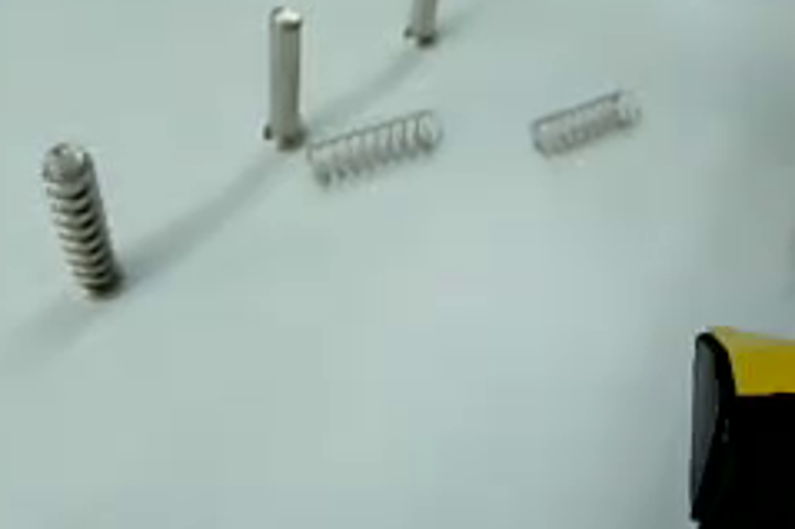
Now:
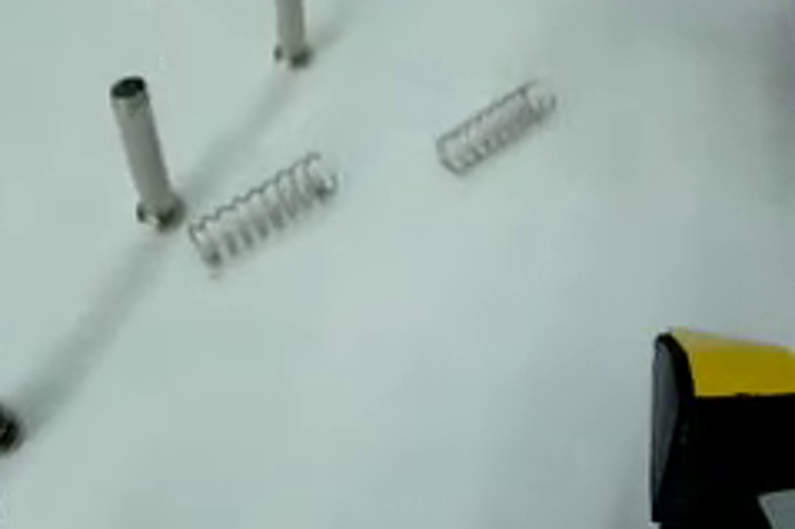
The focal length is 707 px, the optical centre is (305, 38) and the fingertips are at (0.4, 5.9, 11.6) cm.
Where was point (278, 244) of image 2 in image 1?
[382, 181]
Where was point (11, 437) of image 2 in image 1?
[113, 285]
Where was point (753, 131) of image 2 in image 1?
out of view
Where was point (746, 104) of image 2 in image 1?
out of view
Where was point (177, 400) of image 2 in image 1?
[271, 287]
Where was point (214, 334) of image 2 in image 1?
[315, 247]
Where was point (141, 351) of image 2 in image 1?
[247, 241]
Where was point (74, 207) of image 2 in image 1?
[208, 120]
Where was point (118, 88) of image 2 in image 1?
[275, 21]
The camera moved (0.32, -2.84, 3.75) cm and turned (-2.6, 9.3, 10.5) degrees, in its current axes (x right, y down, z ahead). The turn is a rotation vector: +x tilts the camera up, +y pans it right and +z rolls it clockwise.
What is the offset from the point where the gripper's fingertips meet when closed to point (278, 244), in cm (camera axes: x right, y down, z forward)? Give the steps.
Same point in image 1: (382, 181)
Lens distortion: small
Corrected for the turn = (382, 181) rotated by (2.6, -9.3, -10.5) degrees = (289, 141)
Parallax in y = 141 - 244 = -103 px
Pixels from centre = 141 - 38 = 103 px
Depth = (focal length · move down - pixels from centre · move ahead) / parallax = (707 · (-2.84) - 103 · 3.75) / (-103) = (-2007.88 - 386.25) / (-103) = -2394.13 / (-103) = 23.2 cm
Right of the camera ≈ -0.9 cm
Down from the camera ≈ 7.0 cm
From the fingertips = (right, down, depth) - fingertips = (-0.9, 7.0, 23.2) - (0.4, 5.9, 11.6) = (-1.3, 1.1, 11.6) cm
Between the fingers? no
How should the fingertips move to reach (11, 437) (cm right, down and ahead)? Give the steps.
Same point in image 1: (113, 285)
Lens distortion: too large to triangulate
Estimated depth ≈ 16.5 cm
Right of the camera ≈ -8.4 cm
Down from the camera ≈ 11.4 cm
From the fingertips = (right, down, depth) - fingertips = (-8.4, 11.4, 16.5) - (0.4, 5.9, 11.6) = (-8.8, 5.5, 4.9) cm
Between the fingers? no
